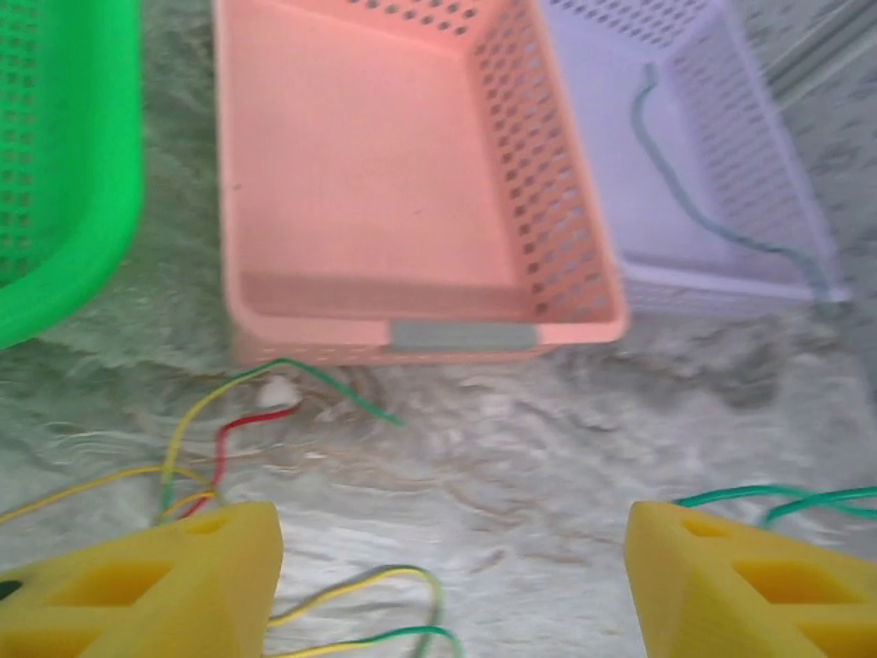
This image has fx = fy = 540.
Q1. If you swept your gaze across the photo from one side edge to the other, which edge, left or right, should you start from to reach the green basket @ (84, 115) as late as possible?
A) right
B) left
A1. A

Q2. To centre the green basket @ (84, 115), which direction would be productive to pan, right or left?
A) right
B) left
A2. B

